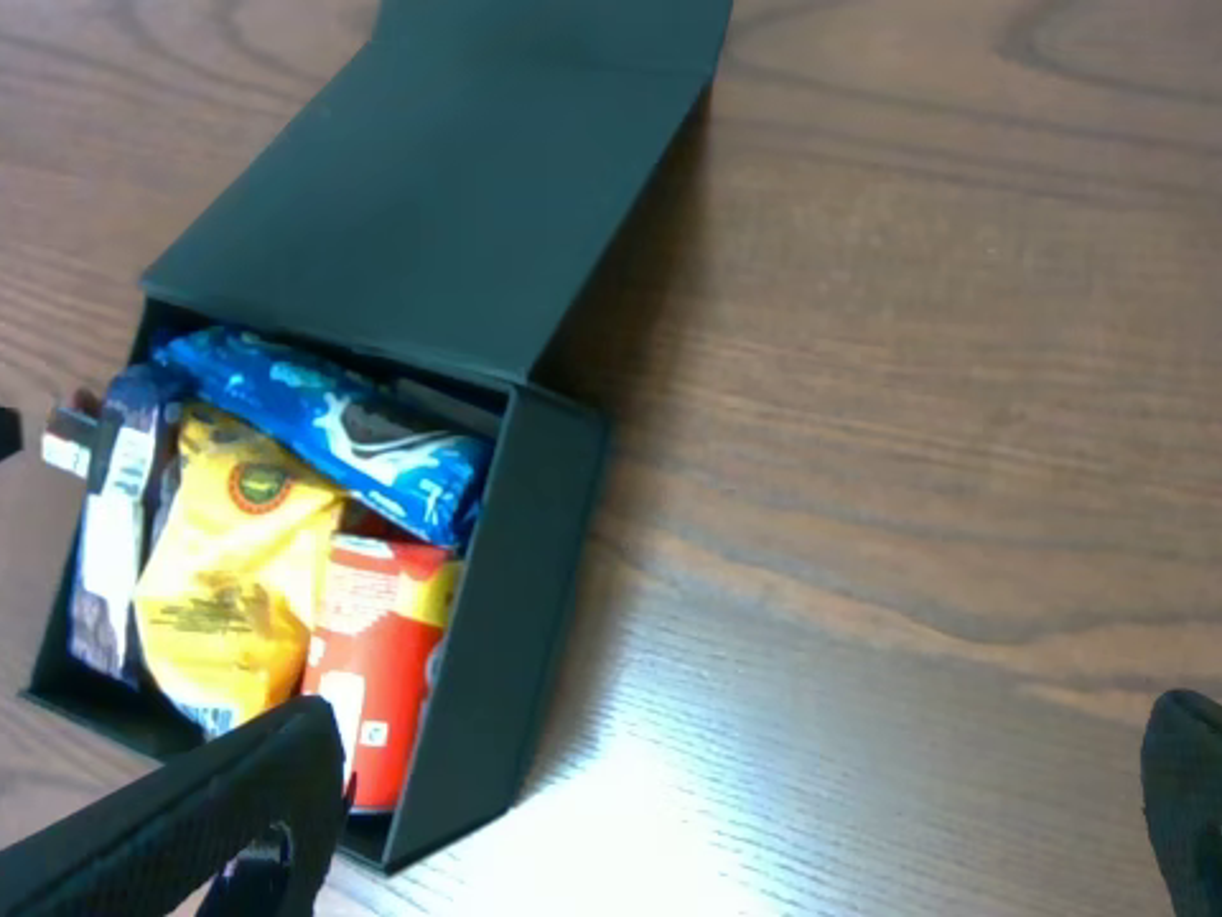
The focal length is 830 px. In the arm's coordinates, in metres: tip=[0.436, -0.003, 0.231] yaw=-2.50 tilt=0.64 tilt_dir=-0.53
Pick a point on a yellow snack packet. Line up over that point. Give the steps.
Yellow snack packet: at (225, 594)
Spot straight below the gripper: (905, 636)
Error right in the image: about -0.269 m
Error up in the image: about 0.015 m
Image right, in the arm's axes = (cos(yaw), sin(yaw)) = (cos(-2.50), sin(-2.50)) = (-0.801, -0.598)
Image up, in the arm's axes = (-sin(yaw), cos(yaw)) = (0.598, -0.801)
Move = error right * image right + error up * image up = -0.269 * (-0.801, -0.598) + 0.015 * (0.598, -0.801) = (0.224, 0.149) m
Goal = tip + move = (0.436, -0.003) + (0.224, 0.149) = (0.660, 0.146) m
Distance to move = sqrt(0.224^2 + 0.149^2) = 0.269 m
Already lined up (within 0.02 m)? 0.269 >= 0.02, so no
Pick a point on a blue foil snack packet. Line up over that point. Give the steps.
Blue foil snack packet: at (378, 447)
Spot straight below the gripper: (905, 636)
Error right in the image: about -0.185 m
Error up in the image: about 0.070 m
Image right, in the arm's axes = (cos(yaw), sin(yaw)) = (cos(-2.50), sin(-2.50)) = (-0.801, -0.598)
Image up, in the arm's axes = (-sin(yaw), cos(yaw)) = (0.598, -0.801)
Move = error right * image right + error up * image up = -0.185 * (-0.801, -0.598) + 0.070 * (0.598, -0.801) = (0.190, 0.055) m
Goal = tip + move = (0.436, -0.003) + (0.190, 0.055) = (0.626, 0.052) m
Distance to move = sqrt(0.190^2 + 0.055^2) = 0.198 m
Already lined up (within 0.02 m)? 0.198 >= 0.02, so no
